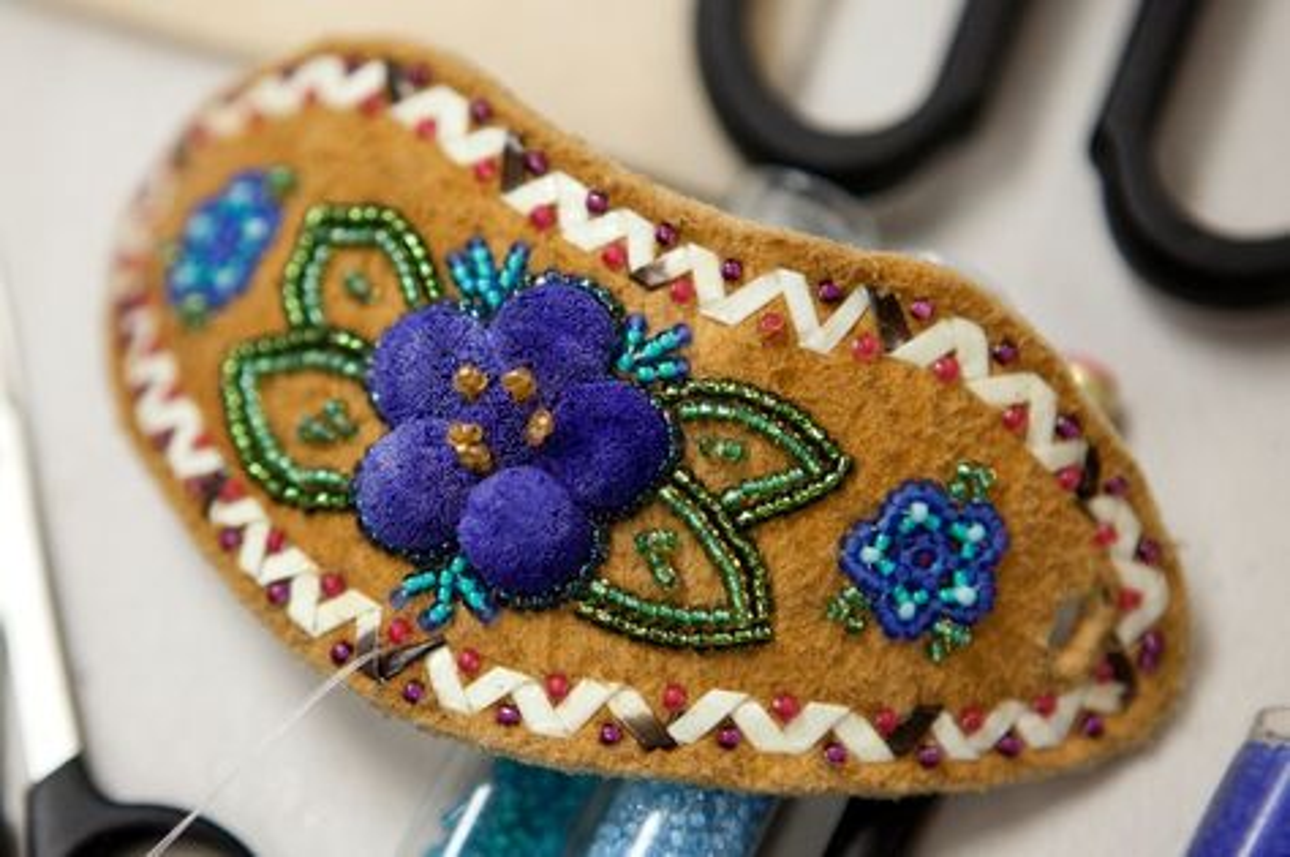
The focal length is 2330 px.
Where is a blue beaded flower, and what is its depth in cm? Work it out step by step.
Location: (504, 439)
Endpoints: (472, 608), (523, 251)
Size in pixels = √((523 − 472)² + (608 − 251)²) = 361 px
Actual size ≈ 3.3 cm
Depth = focal length × actual size / size in pixels = 2330 × 3.3 / 361 = 21.3 cm
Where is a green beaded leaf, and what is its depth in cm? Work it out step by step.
Location: (703, 616)
Endpoints: (627, 635), (749, 540)
Size in pixels = √((749 − 627)² + (635 − 540)²) = 155 px
Actual size ≈ 1.4 cm
Depth = focal length × actual size / size in pixels = 2330 × 1.4 / 155 = 21.0 cm
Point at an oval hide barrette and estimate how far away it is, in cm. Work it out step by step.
Location: (627, 452)
Endpoints: (121, 248), (1174, 689)
Size in pixels = √((1174 − 121)² + (689 − 248)²) = 1142 px
Actual size ≈ 10.8 cm
Depth = focal length × actual size / size in pixels = 2330 × 10.8 / 1142 = 22.0 cm
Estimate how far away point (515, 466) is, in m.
0.216
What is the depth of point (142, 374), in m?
0.247
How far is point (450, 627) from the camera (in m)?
0.219
